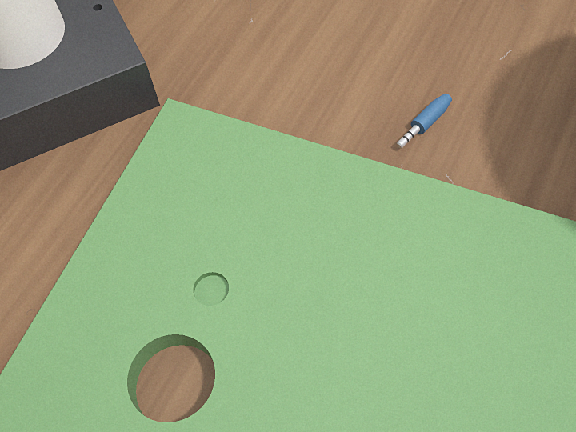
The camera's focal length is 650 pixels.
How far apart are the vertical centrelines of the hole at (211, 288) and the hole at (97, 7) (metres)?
0.15 meters

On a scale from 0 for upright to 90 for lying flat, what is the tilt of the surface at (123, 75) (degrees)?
1°

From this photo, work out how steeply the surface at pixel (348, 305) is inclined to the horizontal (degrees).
0°

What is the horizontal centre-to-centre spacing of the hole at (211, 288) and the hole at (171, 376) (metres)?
0.04 meters

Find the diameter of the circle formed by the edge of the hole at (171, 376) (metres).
0.03 meters

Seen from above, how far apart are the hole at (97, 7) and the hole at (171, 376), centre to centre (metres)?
0.18 meters

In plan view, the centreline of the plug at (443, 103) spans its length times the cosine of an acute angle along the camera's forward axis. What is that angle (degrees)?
47°

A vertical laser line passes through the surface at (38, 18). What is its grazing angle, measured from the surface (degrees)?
0°

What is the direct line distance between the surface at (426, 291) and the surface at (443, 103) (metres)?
0.10 meters

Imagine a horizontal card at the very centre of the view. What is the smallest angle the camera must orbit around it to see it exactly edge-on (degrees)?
61°

